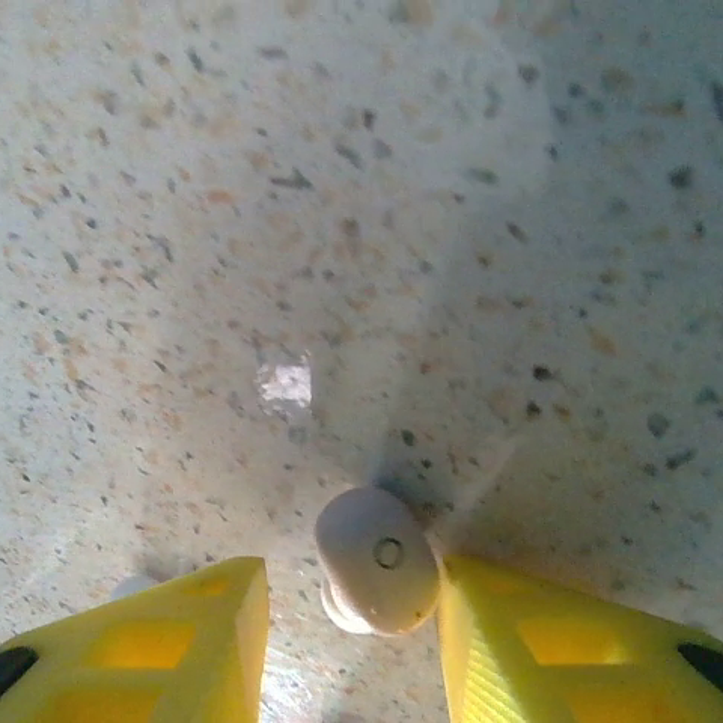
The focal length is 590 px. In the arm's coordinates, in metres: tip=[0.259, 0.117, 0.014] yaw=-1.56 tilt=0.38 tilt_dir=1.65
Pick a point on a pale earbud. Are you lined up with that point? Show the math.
Pale earbud: pixel (378, 559)
Where the gripper would land: (351, 586)
Offset right in the picture: about 0.006 m
Offset up in the picture: about 0.013 m
Picture right, in the arm's axes = (cos(yaw), sin(yaw)) = (cos(-1.56), sin(-1.56)) = (0.011, -1.000)
Picture up, in the arm's axes = (-sin(yaw), cos(yaw)) = (1.000, 0.011)
Move = offset right * picture right + offset up * picture up = 0.006 * (0.011, -1.000) + 0.013 * (1.000, 0.011) = (0.013, -0.006) m
Target = tip + move = (0.259, 0.117) + (0.013, -0.006) = (0.272, 0.111) m
Distance to move = sqrt(0.013^2 + (-0.006)^2) = 0.014 m
Lined up (within 0.02 m)? 0.014 < 0.02, so yes
